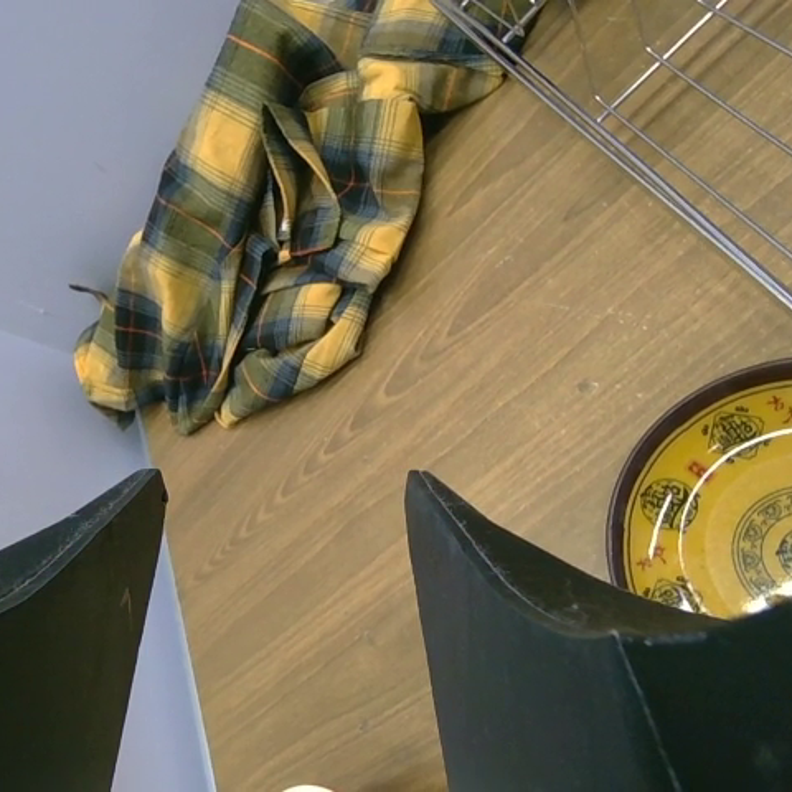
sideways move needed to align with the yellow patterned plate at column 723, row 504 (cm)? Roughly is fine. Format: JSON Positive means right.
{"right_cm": 18}
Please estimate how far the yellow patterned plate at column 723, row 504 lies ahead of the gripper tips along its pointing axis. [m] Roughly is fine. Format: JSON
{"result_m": 0.06}
